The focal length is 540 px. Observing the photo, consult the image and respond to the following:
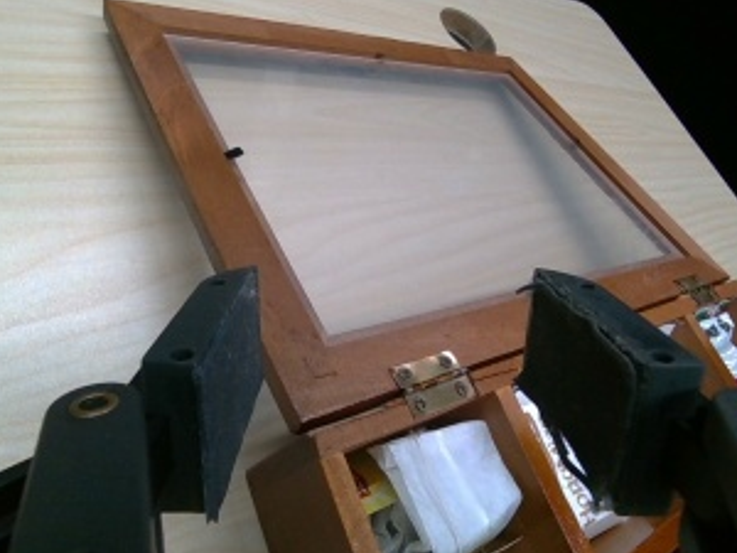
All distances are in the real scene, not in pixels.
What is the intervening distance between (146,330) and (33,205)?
5.6 centimetres

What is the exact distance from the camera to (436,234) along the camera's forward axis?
26.2cm

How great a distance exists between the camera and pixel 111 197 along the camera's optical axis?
185 millimetres

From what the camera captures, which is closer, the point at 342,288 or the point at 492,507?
the point at 492,507

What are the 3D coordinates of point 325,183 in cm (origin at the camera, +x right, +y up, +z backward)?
(-2.0, 4.2, -24.2)

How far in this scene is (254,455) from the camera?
16.6 centimetres

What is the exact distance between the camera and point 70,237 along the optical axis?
171mm

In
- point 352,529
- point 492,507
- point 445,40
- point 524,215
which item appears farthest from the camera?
point 445,40

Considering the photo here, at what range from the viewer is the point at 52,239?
16.8 cm

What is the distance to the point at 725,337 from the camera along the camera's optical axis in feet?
0.845

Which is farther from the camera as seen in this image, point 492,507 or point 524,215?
point 524,215

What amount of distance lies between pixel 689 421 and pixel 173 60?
0.673 feet

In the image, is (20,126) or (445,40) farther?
(445,40)

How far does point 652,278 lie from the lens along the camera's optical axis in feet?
0.805

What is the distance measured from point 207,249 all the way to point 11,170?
7.6 centimetres

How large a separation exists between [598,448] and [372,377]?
0.238 ft

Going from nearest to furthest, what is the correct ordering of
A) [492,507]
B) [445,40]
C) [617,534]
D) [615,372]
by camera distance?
[615,372]
[492,507]
[617,534]
[445,40]

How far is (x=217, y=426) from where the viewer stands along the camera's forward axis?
0.076m

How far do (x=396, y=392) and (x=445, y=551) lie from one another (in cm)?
4.1

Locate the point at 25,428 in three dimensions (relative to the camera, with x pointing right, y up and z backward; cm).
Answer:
(-9.2, -4.1, -13.9)

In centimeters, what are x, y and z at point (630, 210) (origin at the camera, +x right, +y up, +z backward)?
(14.4, 3.6, -29.8)

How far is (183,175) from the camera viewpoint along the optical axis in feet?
0.549
